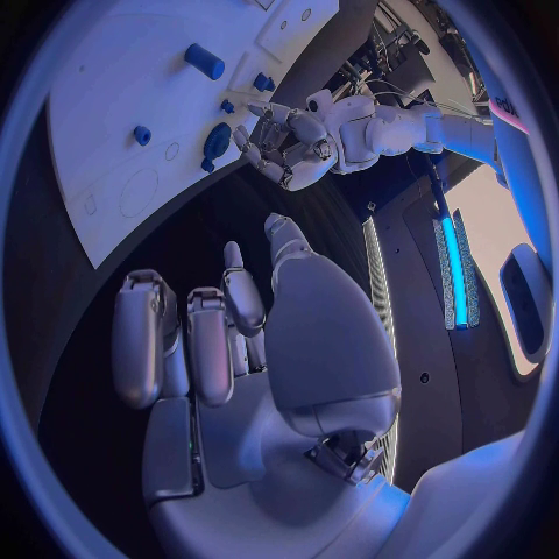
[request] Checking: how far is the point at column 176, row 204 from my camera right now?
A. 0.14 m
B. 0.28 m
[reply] B
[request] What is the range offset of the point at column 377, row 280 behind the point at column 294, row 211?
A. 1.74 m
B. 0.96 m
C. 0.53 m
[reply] C
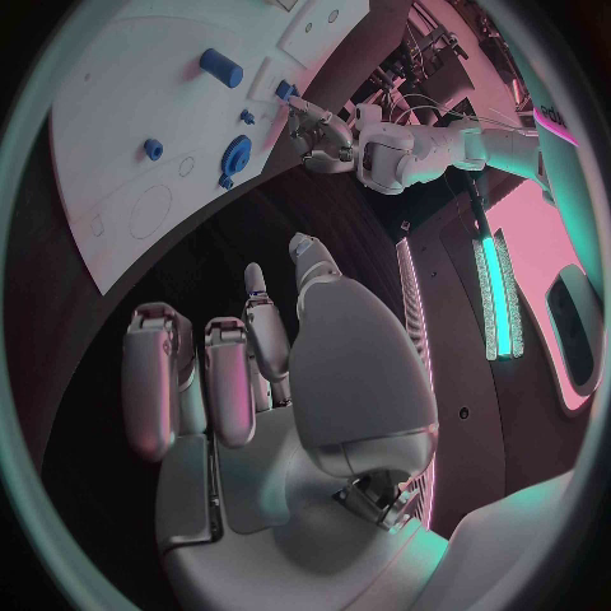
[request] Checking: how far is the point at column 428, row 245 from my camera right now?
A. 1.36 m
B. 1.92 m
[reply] B
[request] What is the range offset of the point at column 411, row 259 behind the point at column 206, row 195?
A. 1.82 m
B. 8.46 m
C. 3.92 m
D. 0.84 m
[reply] A
